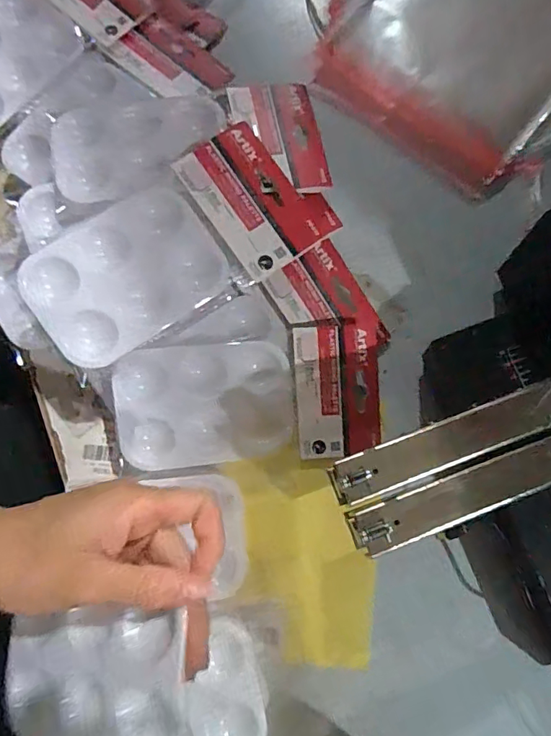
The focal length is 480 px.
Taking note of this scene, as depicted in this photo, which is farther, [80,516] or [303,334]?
[303,334]

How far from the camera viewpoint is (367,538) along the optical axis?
243 millimetres

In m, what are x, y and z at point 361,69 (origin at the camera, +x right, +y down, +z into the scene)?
(0.082, -0.269, 0.460)

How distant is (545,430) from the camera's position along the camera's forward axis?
0.264 m

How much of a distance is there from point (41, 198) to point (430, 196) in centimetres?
31.0

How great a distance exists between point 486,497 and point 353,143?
33.5cm

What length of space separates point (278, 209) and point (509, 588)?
31.9 centimetres

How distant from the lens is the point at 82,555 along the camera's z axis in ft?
0.722

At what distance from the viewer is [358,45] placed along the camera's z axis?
46.4 cm

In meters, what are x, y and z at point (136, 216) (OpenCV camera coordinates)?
(-0.092, -0.101, 0.354)

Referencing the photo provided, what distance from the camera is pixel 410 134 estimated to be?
44.6 centimetres

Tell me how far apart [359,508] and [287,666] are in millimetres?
165

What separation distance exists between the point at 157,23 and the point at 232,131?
187mm

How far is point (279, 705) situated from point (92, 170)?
0.399m

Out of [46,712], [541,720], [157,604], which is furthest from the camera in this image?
[541,720]

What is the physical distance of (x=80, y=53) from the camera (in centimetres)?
44.7

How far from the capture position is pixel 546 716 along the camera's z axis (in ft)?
1.015

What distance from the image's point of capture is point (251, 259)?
0.354 metres

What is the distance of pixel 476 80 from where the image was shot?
455 millimetres

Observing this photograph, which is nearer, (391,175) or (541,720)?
(541,720)

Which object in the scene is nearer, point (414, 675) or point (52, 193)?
point (414, 675)

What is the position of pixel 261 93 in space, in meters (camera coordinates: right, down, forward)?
(-0.008, -0.218, 0.412)

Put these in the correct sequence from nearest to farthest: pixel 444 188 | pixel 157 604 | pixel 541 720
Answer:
1. pixel 157 604
2. pixel 541 720
3. pixel 444 188
